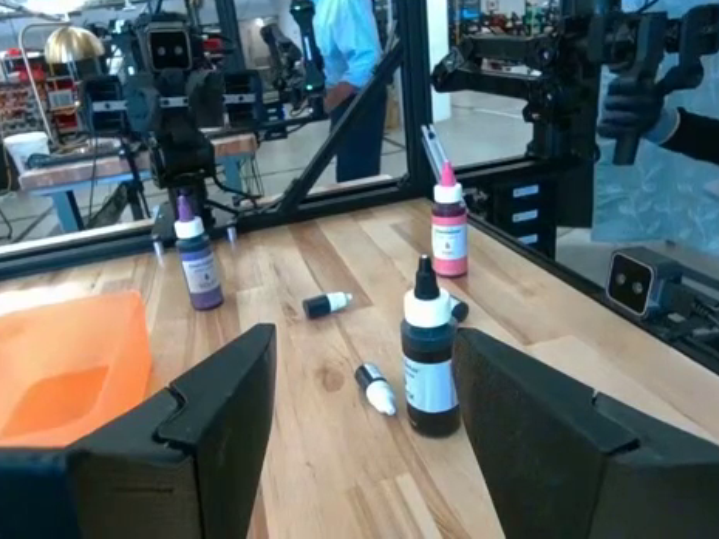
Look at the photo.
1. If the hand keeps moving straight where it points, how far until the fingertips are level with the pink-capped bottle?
40.3 cm
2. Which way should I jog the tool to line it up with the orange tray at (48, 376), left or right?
Left
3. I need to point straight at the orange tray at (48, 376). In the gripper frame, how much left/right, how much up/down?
Left: 26.5 cm and down: 19.2 cm
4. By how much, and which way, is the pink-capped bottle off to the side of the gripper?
Right: 11.4 cm
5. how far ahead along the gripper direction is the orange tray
29.2 cm
